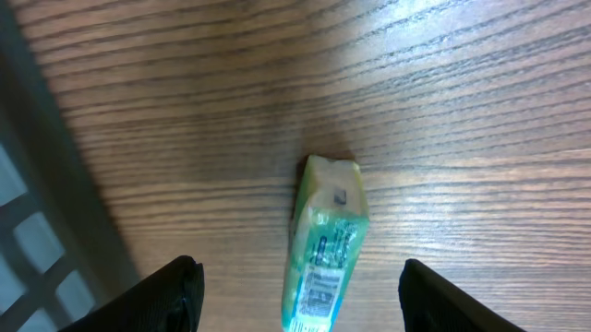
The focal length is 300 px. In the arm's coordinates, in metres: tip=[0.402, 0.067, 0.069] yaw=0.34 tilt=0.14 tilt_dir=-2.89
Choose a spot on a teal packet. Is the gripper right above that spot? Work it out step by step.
Teal packet: pixel (331, 215)
Spot straight below the gripper: (302, 227)
Offset right in the picture ≈ 0.011 m
Offset up in the picture ≈ 0.006 m
Picture right, in the arm's axes = (cos(yaw), sin(yaw)) = (cos(0.34), sin(0.34)) = (0.943, 0.333)
Picture up, in the arm's axes = (-sin(yaw), cos(yaw)) = (-0.333, 0.943)
Move = offset right × picture right + offset up × picture up = 0.011 × (0.943, 0.333) + 0.006 × (-0.333, 0.943) = (0.008, 0.009) m
Goal = tip + move = (0.402, 0.067) + (0.008, 0.009) = (0.410, 0.076) m
Distance to move = √(0.008² + 0.009²) = 0.012 m
Lined up (within 0.02 m)? 0.012 < 0.02, so yes
